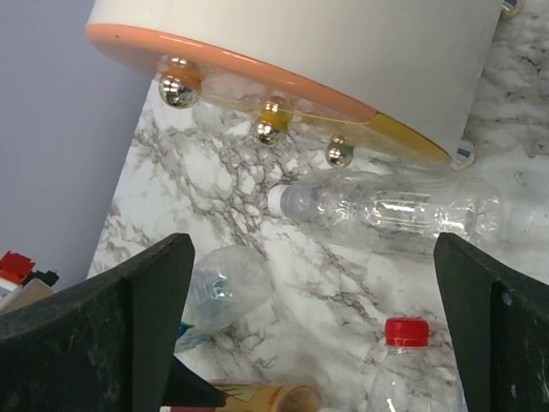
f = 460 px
**Question:** If the picture were reflected across its vertical centre line, is the label at (258, 408) then to the left or right of the bottle at (363, 210)?
**Answer:** Right

**Question:** Splitting the photo down the middle, which half would be wrong to throw away if the bottle at (363, 210) is needed, left or right?
**Answer:** Right

**Question:** Looking from the bottom of the picture upward, is the bottle at (363, 210) seen later than the label at (258, 408)?
**Answer:** Yes

